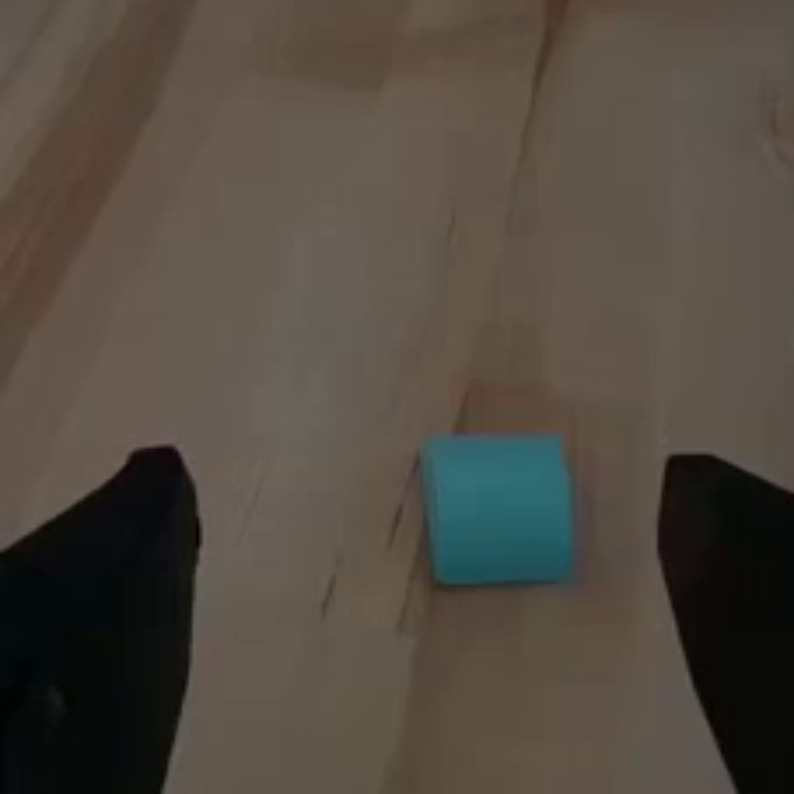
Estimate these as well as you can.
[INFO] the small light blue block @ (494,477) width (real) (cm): 3.1
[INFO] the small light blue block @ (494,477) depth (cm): 24.4
